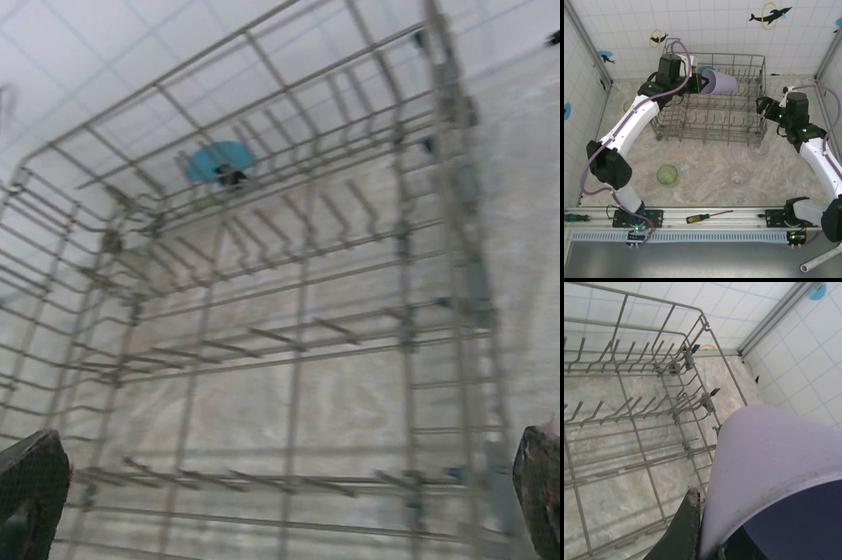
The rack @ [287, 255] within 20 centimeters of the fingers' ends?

No

